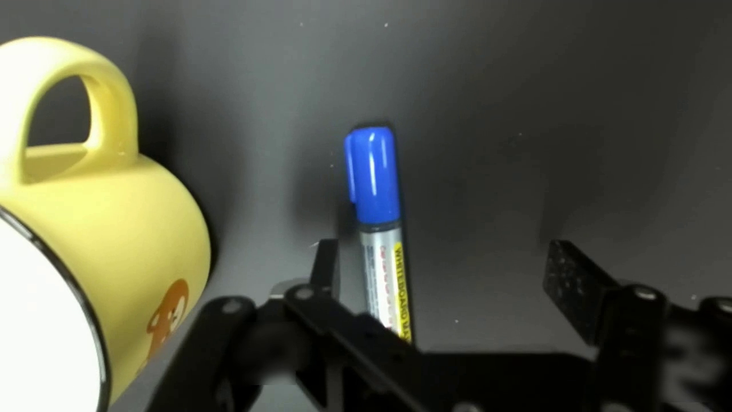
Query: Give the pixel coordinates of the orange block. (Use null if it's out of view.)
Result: null
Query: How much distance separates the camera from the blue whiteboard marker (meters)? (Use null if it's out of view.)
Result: 0.167m
